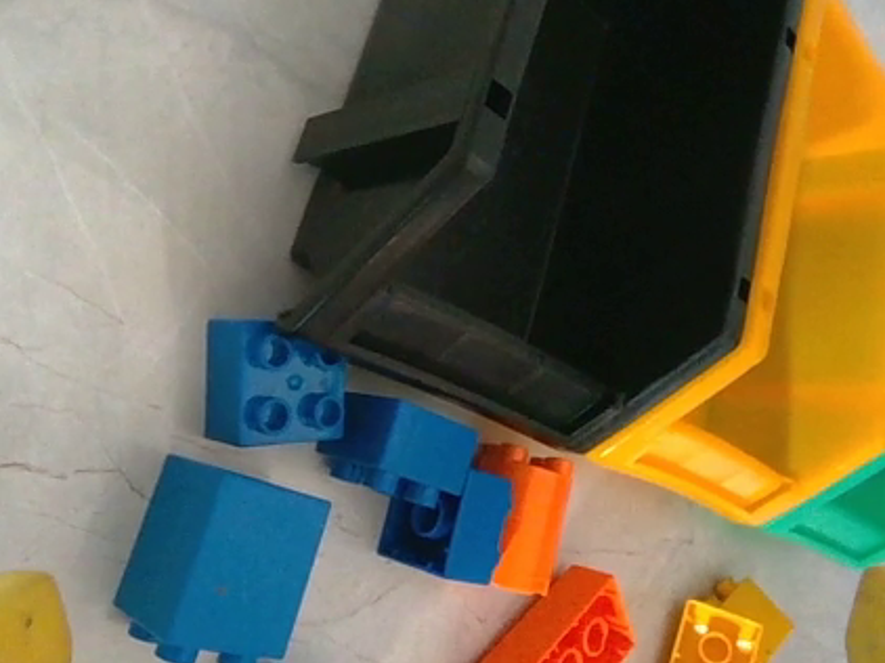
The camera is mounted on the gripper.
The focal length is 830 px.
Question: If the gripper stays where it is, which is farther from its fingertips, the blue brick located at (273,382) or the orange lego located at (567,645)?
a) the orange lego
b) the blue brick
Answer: a) the orange lego

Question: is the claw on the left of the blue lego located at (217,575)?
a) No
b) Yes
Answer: a) No

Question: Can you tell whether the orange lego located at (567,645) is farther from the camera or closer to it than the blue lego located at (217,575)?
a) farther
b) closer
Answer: a) farther

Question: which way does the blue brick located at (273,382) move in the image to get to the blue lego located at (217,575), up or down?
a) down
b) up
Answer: a) down

